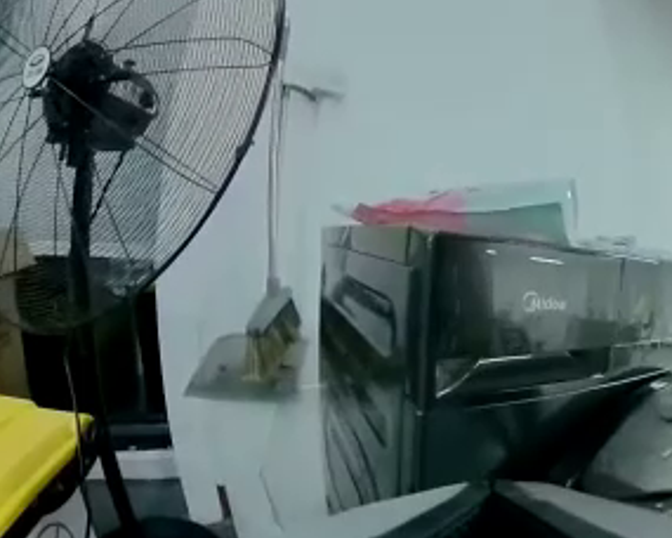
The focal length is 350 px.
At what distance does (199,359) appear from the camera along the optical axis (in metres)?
0.93

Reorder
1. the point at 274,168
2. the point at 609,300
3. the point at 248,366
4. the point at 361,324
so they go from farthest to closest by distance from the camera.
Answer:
the point at 274,168 > the point at 248,366 > the point at 361,324 > the point at 609,300

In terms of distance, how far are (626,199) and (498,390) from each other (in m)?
1.49

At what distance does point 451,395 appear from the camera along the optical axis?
24.0 cm

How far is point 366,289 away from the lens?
0.36 metres

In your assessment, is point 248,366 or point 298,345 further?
point 298,345

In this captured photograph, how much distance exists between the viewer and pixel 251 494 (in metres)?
0.95

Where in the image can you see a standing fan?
(107,95)

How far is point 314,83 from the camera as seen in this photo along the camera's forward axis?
908mm

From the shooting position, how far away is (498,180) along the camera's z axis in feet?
3.42

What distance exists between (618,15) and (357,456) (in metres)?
1.90

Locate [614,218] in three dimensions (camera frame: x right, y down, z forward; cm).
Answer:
(111.8, -25.1, 117.3)

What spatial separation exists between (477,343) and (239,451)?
0.91 meters

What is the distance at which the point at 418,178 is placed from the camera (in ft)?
3.27

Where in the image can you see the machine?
(493, 329)

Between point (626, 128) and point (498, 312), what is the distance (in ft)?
5.06

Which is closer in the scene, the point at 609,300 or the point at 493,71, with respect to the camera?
the point at 609,300

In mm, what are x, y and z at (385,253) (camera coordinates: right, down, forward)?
(41, -13, 307)

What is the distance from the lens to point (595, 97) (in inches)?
42.93
